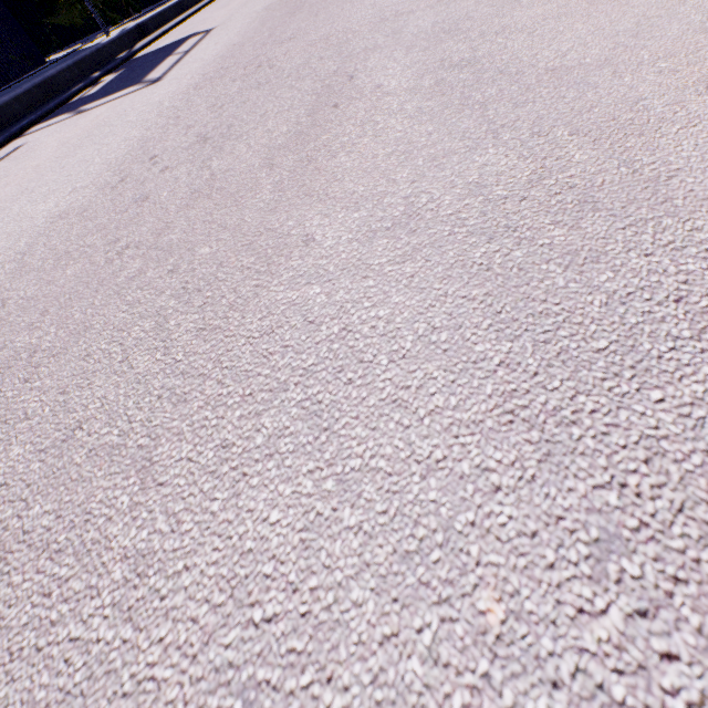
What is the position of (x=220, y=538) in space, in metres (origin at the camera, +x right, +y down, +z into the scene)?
(-0.22, 0.30, 0.57)

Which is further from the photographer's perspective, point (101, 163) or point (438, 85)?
point (101, 163)

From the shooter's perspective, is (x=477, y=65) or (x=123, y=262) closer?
(x=123, y=262)

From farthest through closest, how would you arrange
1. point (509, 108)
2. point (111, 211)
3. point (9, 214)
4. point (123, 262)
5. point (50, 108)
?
point (50, 108), point (9, 214), point (111, 211), point (123, 262), point (509, 108)

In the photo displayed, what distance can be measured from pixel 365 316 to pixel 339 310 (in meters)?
0.07

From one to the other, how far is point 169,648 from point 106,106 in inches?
186

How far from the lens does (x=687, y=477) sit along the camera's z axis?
449mm

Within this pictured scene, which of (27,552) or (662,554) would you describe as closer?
(662,554)

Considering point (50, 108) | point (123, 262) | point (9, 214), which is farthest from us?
point (50, 108)

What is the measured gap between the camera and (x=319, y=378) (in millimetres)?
711

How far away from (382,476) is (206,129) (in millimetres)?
2250

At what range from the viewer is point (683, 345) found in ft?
1.80

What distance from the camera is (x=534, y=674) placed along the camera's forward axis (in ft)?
1.26

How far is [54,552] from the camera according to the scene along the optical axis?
64 cm

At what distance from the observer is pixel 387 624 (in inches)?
17.6

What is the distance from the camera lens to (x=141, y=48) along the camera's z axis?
5.95 meters

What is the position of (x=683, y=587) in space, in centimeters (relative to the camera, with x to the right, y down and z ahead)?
(36, 26, 39)

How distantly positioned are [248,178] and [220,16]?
22.0 feet

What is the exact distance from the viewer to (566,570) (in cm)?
43

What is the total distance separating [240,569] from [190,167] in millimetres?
1798

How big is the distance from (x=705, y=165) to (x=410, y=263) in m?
0.65

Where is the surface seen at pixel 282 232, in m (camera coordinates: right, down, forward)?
(-0.22, -0.37, 1.09)

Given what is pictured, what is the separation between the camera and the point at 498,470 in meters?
0.52
